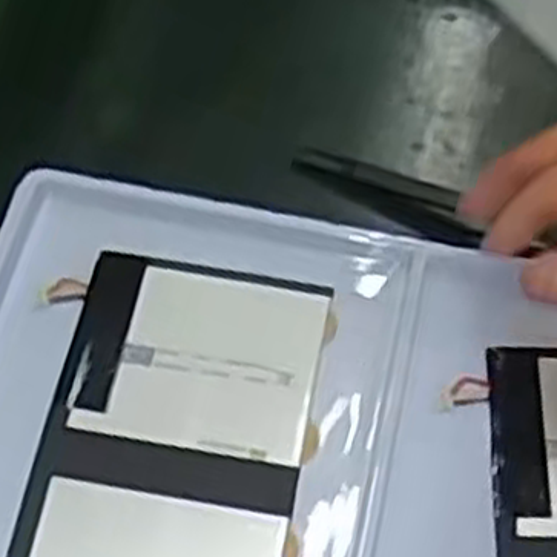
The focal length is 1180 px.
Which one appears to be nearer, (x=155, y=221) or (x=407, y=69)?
(x=155, y=221)

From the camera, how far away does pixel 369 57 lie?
554 millimetres

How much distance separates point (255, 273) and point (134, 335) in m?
0.054

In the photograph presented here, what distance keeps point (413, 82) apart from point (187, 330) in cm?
17.1

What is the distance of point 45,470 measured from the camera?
40.9cm

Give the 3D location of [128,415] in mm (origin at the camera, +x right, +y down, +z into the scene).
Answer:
(-54, 49, 421)

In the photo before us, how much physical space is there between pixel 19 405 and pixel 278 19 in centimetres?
23.3

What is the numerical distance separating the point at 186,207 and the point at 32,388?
0.094 metres

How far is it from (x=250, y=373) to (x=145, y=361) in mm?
39

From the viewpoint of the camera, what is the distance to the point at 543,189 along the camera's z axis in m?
0.389

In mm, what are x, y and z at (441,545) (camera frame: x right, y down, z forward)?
(56, 92, 398)

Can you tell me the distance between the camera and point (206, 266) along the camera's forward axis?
0.460 m

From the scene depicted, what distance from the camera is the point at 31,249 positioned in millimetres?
459

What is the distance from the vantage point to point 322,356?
443 mm

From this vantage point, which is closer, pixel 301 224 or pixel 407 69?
pixel 301 224

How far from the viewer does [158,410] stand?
0.422 m

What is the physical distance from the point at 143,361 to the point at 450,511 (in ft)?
0.410

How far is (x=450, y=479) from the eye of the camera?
0.413 m

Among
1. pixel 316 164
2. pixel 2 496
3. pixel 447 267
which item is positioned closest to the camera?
pixel 2 496

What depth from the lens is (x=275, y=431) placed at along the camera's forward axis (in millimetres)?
419

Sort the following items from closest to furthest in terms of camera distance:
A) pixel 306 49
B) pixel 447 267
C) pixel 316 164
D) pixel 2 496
1. pixel 2 496
2. pixel 447 267
3. pixel 316 164
4. pixel 306 49

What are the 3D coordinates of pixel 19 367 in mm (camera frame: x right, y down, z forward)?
(-94, 33, 432)

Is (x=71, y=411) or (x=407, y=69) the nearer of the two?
(x=71, y=411)
